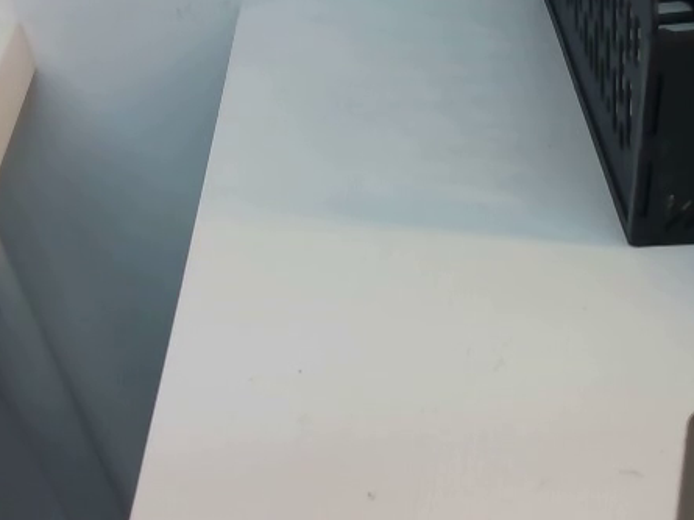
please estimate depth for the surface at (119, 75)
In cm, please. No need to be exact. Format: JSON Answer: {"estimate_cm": 59}
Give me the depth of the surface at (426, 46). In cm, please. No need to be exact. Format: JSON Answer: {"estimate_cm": 49}
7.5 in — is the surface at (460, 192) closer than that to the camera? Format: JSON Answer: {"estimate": false}
